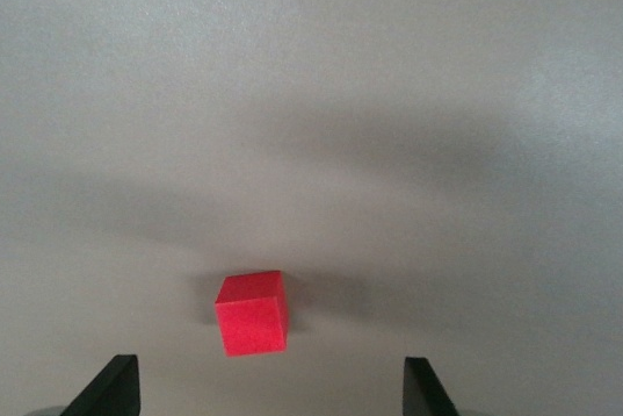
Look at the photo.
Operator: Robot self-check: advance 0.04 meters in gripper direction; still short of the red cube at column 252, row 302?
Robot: yes
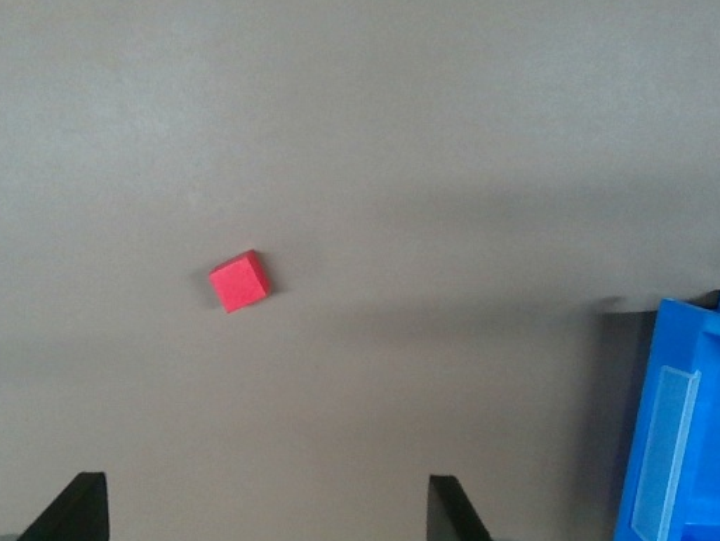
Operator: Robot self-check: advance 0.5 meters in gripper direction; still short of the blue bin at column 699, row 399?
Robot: no
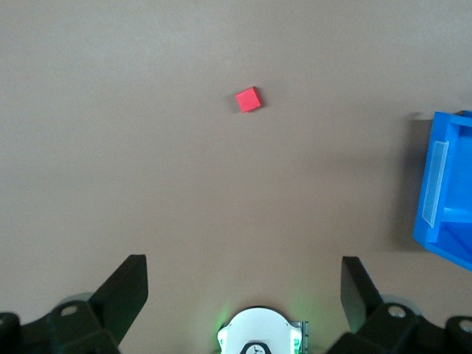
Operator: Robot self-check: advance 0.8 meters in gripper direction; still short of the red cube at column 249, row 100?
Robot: no
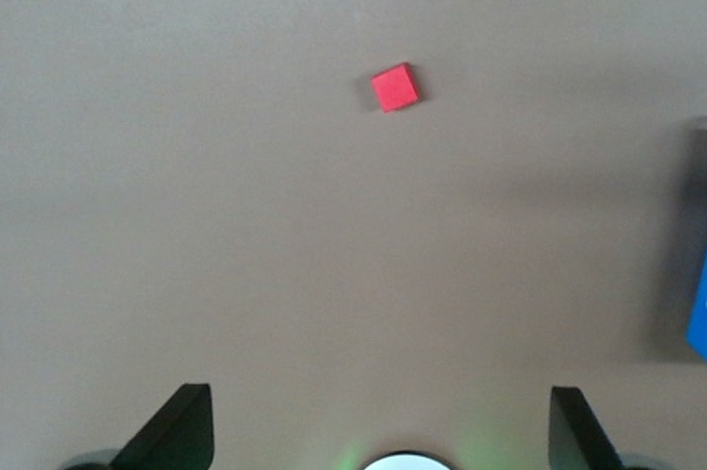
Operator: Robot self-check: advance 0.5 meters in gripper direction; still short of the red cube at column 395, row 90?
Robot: no
